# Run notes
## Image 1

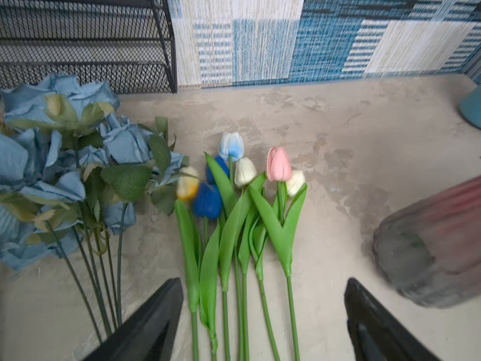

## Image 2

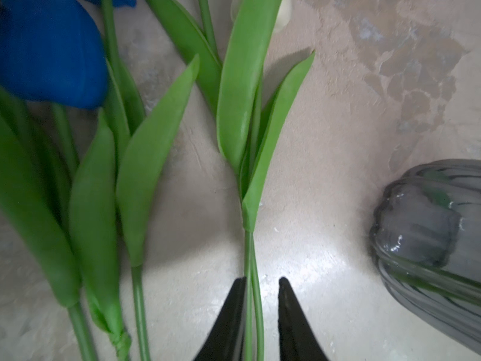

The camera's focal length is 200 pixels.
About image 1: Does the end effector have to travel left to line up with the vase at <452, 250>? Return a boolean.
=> false
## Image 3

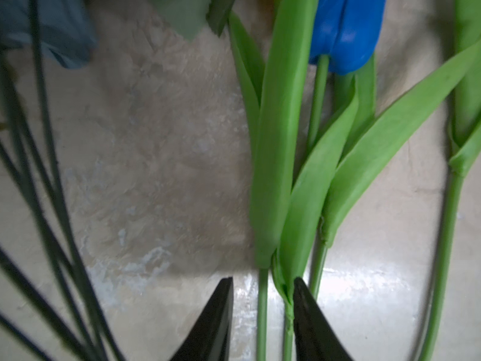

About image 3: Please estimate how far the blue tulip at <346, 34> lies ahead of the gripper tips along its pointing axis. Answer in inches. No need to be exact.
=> 1 in along the approach axis.
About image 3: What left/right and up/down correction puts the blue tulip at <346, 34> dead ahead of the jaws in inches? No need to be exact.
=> Go 1 in right and 4 in up.
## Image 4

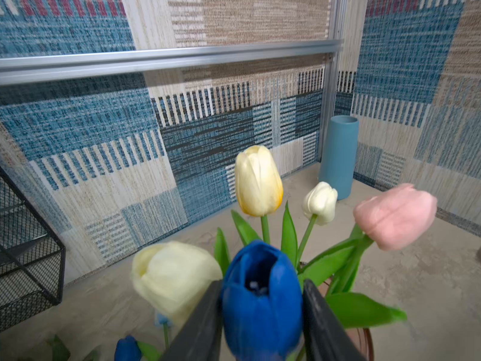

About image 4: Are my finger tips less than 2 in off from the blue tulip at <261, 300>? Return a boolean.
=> true
